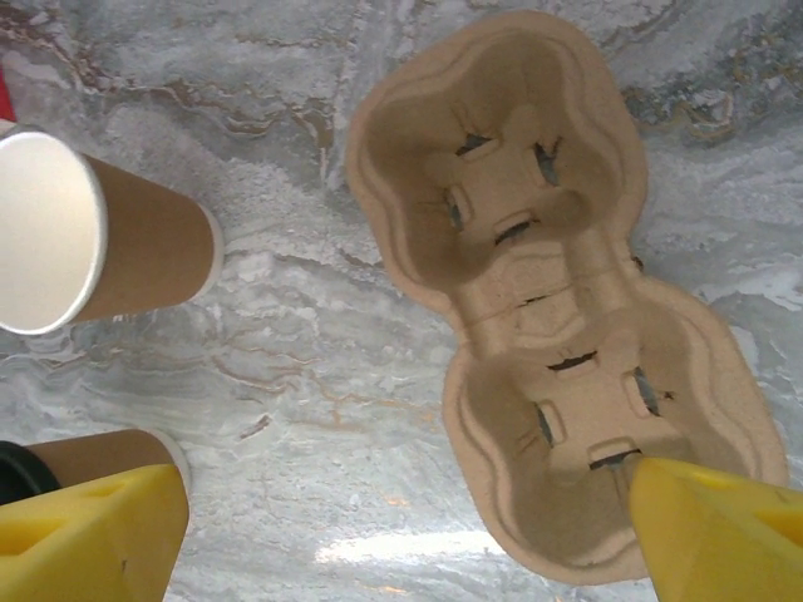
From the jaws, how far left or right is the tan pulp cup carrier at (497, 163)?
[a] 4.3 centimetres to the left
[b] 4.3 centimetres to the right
b
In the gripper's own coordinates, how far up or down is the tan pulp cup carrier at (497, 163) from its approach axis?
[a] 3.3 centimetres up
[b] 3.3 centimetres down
a
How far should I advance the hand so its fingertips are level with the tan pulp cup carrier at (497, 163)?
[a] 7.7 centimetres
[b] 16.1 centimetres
b
